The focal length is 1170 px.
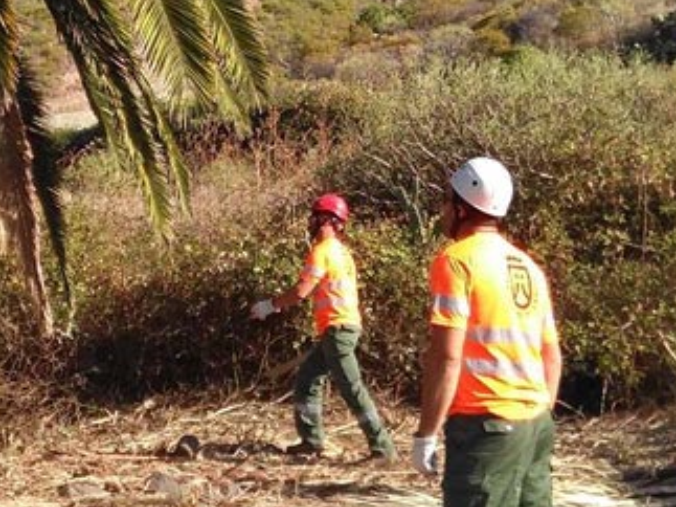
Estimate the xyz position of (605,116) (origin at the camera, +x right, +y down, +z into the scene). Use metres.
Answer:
(2.48, -1.28, 11.07)

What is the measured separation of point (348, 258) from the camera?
7.47 m

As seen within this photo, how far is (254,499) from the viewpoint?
660 centimetres

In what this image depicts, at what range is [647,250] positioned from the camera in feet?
32.9

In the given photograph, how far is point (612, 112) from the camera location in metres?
11.2

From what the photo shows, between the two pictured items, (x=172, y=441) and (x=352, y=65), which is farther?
(x=352, y=65)

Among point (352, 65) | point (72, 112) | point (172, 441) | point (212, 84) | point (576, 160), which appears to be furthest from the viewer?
point (72, 112)

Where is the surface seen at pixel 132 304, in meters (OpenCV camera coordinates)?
(-1.72, 0.43, 9.72)

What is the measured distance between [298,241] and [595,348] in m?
2.51

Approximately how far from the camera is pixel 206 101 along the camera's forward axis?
19.4 ft

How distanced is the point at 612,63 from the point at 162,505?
8.20m

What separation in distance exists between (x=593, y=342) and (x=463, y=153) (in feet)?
9.51

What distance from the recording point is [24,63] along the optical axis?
284 inches

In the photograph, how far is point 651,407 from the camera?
905 cm

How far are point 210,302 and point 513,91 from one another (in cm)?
394

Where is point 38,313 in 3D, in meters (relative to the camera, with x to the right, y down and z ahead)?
(-2.13, 0.43, 8.23)

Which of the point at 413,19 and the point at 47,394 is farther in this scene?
the point at 413,19

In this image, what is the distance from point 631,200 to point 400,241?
209 cm

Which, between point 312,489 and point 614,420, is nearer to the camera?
point 312,489

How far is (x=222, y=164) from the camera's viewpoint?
486 inches

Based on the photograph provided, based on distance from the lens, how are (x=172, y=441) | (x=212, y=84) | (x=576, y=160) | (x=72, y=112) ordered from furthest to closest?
(x=72, y=112)
(x=576, y=160)
(x=172, y=441)
(x=212, y=84)

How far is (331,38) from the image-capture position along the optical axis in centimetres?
2991

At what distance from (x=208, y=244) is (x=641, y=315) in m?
3.56
